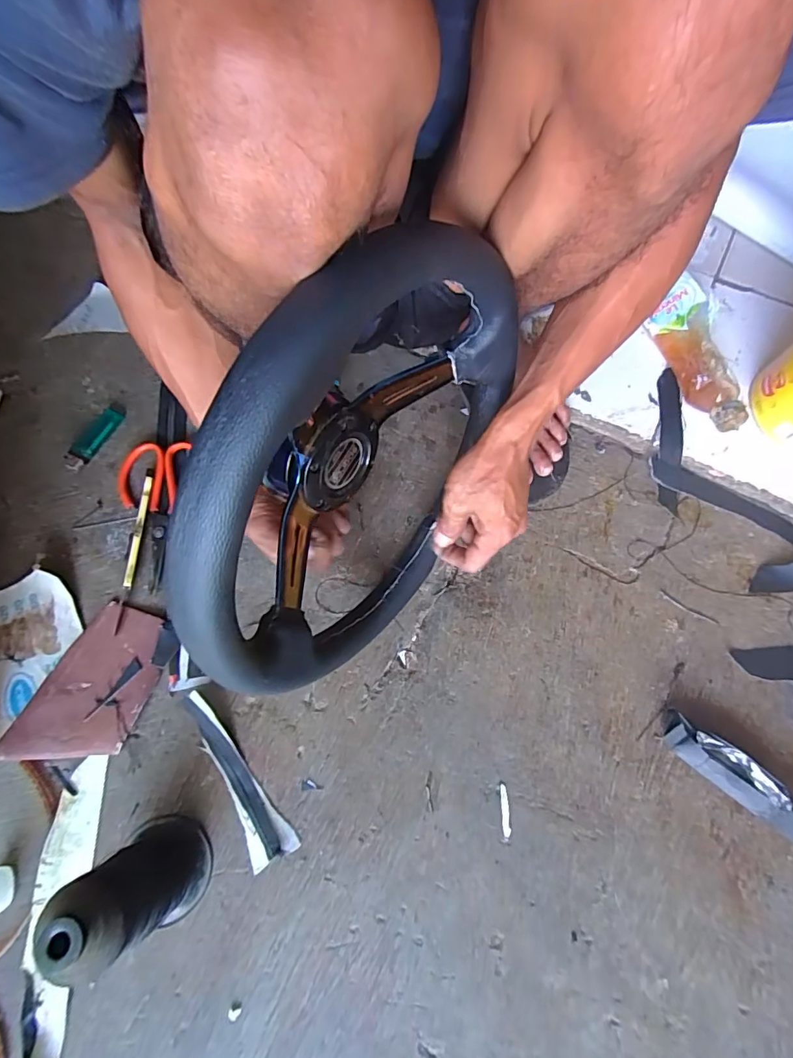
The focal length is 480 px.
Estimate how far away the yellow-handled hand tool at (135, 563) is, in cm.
50.1
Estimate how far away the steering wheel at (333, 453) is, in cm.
35.1
